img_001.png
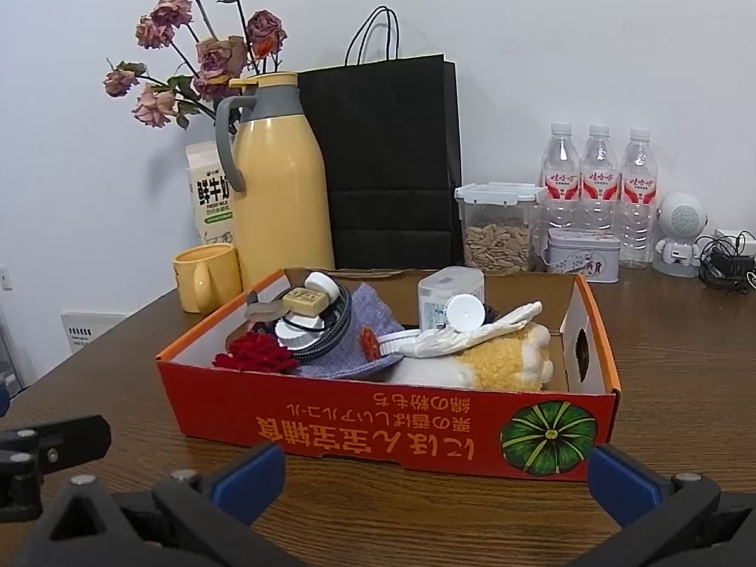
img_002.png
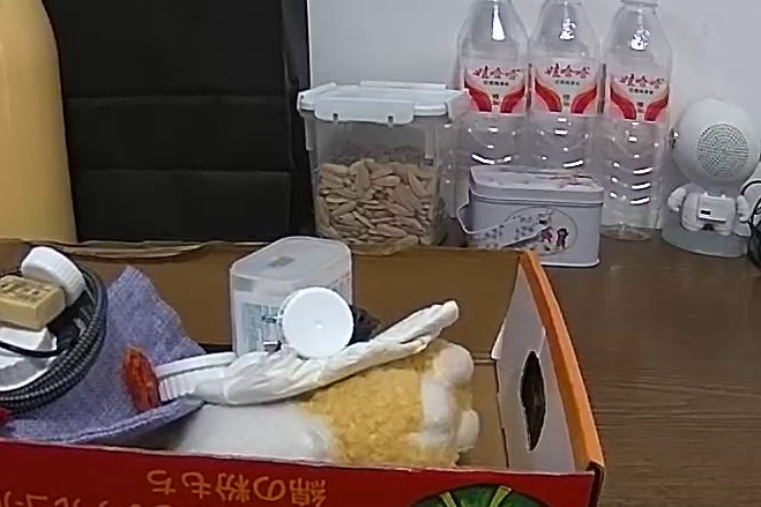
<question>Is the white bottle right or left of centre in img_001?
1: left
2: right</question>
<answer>2</answer>
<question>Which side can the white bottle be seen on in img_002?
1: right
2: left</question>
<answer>1</answer>
